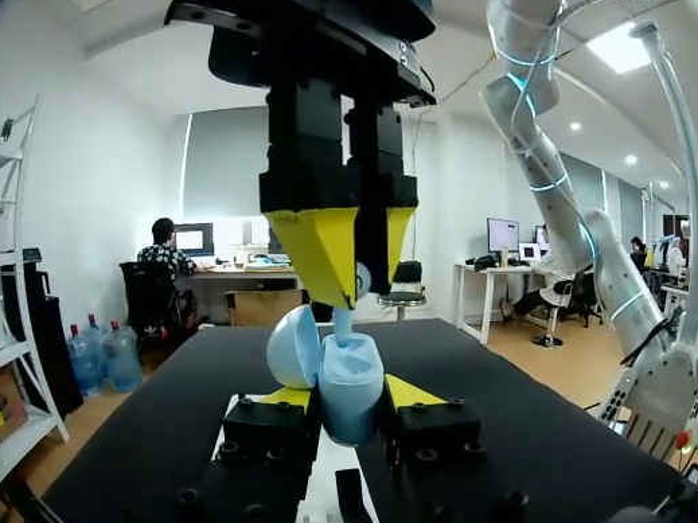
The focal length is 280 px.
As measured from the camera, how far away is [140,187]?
2.199 meters

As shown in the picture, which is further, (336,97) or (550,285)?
(550,285)

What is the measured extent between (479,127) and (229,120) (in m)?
2.927

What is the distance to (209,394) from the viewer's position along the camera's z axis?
0.364 meters

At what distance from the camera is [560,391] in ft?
4.320

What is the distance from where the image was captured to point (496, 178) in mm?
2969

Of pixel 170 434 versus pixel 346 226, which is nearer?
pixel 346 226

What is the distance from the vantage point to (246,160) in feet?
9.146

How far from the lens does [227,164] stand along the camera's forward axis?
9.047 feet

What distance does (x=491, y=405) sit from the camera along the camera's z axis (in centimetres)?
33.3

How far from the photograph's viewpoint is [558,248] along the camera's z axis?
53.6 centimetres

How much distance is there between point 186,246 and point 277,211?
2.919 metres

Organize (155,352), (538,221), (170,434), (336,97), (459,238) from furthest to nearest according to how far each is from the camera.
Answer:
(538,221) → (459,238) → (155,352) → (170,434) → (336,97)

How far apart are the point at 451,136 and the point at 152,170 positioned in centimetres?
331.5

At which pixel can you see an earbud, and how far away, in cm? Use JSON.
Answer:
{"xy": [344, 326], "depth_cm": 11.0}

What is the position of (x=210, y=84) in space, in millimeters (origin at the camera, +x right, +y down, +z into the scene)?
(-1314, -1703, 2077)

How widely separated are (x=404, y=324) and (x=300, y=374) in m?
0.678

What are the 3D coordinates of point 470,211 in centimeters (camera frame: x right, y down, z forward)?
(134.7, -56.2, 293.2)
